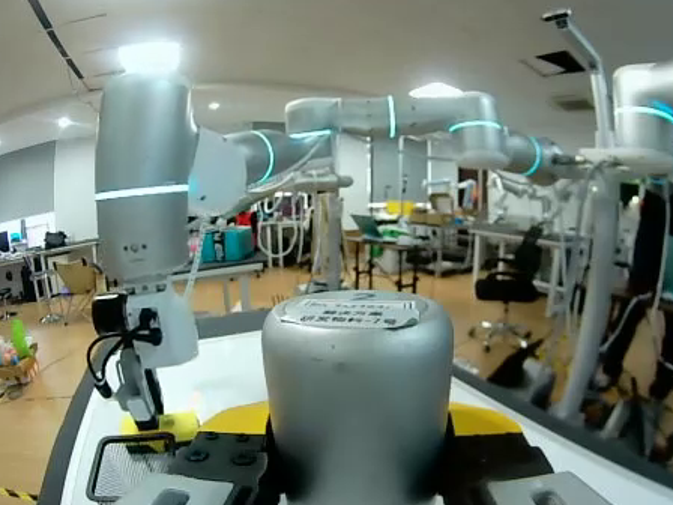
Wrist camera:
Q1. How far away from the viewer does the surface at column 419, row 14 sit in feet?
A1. 6.7 feet

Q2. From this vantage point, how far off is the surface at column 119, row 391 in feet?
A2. 0.8 feet

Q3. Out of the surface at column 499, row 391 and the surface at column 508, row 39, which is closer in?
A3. the surface at column 499, row 391

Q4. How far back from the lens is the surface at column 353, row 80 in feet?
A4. 12.0 feet

